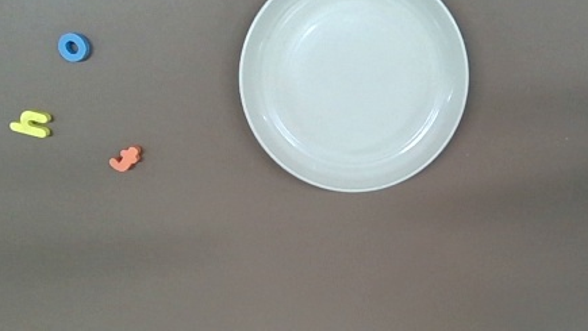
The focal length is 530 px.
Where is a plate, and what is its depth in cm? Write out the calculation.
Pixel: (354, 70)
Edges: (239, 76), (468, 76)
Span in the image = 468 − 239 = 229 px
Real span ≈ 19.7 cm
Depth = focal length × real span ÷ span in the image = 530 × 19.7 ÷ 229 = 45.6 cm
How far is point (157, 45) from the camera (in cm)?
46.7
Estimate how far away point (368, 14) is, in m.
0.45
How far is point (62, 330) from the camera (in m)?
0.57
